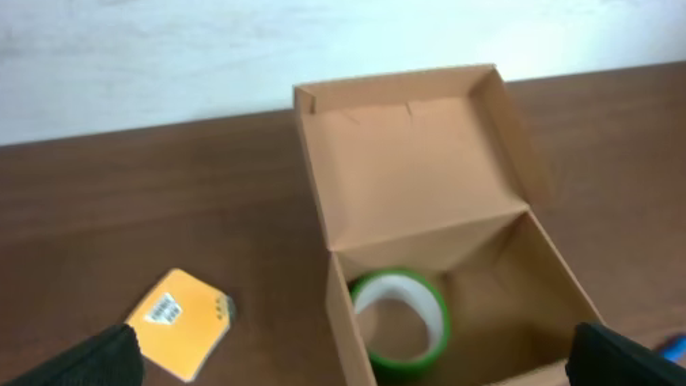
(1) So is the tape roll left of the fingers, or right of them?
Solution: Right.
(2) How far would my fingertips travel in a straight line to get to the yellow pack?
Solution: 14.0 in.
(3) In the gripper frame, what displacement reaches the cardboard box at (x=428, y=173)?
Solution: 2.5 in to the right, 3.7 in down, 11.9 in forward.
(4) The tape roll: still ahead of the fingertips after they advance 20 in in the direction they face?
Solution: No.
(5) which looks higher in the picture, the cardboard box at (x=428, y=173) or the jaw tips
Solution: The cardboard box at (x=428, y=173).
